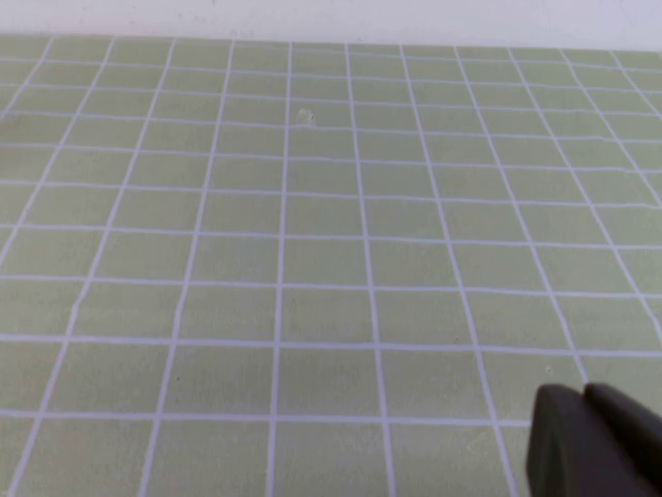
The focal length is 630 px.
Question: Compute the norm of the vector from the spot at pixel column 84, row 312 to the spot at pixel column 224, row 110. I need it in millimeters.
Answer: About 205 mm apart.

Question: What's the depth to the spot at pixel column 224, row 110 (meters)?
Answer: Looks like 0.46 m.

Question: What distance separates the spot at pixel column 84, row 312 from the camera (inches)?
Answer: Looks like 12 in.

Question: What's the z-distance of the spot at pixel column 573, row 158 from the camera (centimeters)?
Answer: Roughly 44 cm from the viewpoint.

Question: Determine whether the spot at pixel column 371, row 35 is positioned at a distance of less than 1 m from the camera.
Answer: Yes

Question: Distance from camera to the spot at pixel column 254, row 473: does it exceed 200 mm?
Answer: Yes

